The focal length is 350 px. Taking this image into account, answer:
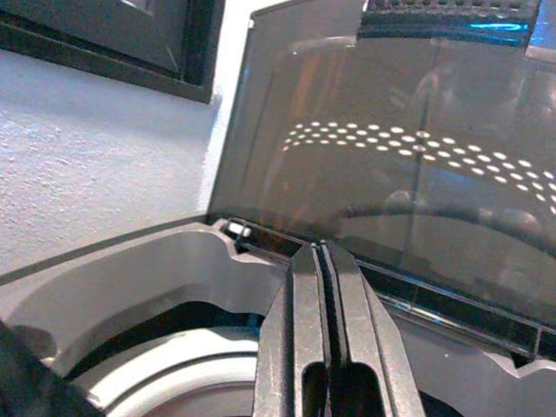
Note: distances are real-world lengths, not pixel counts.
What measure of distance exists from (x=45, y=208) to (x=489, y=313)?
48.8cm

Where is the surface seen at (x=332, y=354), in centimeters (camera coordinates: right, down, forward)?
(1.1, 3.1, 7.3)

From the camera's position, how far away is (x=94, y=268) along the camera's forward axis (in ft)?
0.999

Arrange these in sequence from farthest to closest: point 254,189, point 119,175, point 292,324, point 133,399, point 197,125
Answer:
point 197,125
point 119,175
point 254,189
point 133,399
point 292,324

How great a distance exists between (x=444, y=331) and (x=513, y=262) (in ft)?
0.293

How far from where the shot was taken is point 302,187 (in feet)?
1.343

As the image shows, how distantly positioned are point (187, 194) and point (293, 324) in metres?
0.577

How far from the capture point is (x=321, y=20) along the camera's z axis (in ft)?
1.253

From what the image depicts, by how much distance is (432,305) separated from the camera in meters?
0.333

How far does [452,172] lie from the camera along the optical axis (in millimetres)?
339

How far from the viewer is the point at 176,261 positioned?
389 mm

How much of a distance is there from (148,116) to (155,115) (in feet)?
0.041

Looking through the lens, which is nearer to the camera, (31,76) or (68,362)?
(68,362)

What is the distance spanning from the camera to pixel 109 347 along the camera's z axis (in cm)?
33.7

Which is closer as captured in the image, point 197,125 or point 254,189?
point 254,189

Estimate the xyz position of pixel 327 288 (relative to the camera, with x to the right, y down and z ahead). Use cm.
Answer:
(1.1, 2.1, 8.6)

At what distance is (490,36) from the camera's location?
312mm

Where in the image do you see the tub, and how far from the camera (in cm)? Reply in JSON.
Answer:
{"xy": [165, 365], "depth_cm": 38.1}
